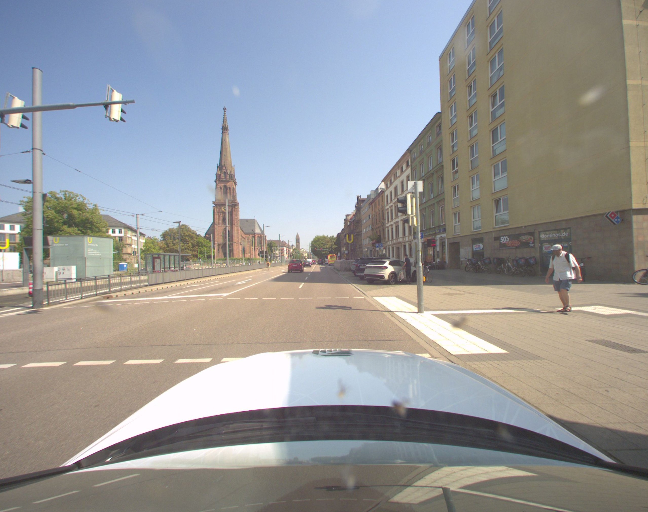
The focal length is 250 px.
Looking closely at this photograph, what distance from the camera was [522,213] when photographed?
16.2 meters

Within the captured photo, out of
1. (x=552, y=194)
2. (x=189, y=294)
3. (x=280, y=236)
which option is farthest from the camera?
(x=280, y=236)

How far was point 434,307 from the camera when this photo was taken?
7.26 metres

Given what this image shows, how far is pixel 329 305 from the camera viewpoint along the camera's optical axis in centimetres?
790

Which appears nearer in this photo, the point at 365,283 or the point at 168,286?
the point at 365,283

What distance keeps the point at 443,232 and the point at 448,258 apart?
2.84 metres

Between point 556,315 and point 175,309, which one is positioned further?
point 175,309

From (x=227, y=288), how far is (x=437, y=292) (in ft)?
35.2

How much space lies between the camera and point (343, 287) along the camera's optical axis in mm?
12958

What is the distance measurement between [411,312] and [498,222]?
16946 mm

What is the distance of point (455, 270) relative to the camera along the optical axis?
23641 millimetres

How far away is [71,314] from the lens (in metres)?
7.90

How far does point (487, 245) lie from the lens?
19.8 metres

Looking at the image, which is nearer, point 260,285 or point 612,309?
point 612,309

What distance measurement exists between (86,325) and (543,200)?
2144cm

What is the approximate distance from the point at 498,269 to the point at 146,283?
997 inches

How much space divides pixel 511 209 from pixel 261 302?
60.1 feet

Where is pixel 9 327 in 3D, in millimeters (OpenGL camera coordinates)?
(-7826, -1757, -6298)

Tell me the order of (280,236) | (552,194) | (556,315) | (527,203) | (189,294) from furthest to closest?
(280,236) > (527,203) > (552,194) > (189,294) > (556,315)

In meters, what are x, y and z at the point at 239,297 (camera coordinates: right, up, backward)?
(-3.25, -1.60, -9.62)

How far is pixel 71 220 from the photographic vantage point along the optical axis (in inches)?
2770

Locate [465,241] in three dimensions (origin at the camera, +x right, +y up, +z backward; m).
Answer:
(13.31, 1.34, -22.88)

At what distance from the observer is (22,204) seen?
61084 millimetres
